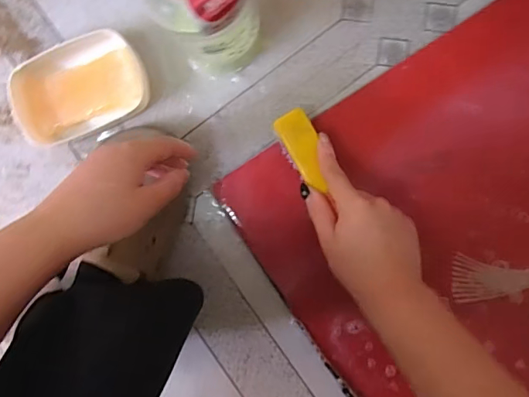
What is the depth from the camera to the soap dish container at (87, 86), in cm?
44.2
